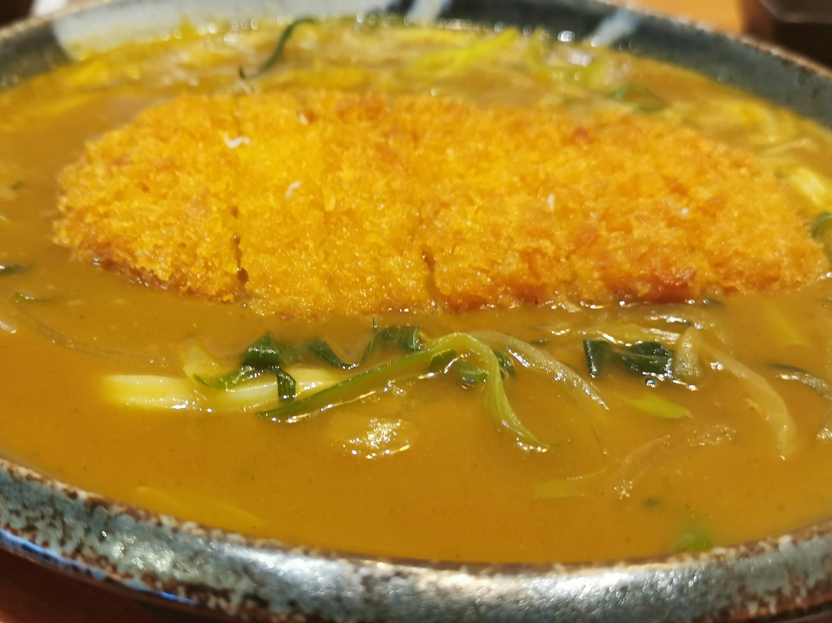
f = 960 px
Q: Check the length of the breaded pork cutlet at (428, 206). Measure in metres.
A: 0.155 metres
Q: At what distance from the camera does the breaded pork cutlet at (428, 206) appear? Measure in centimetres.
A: 20.2 centimetres
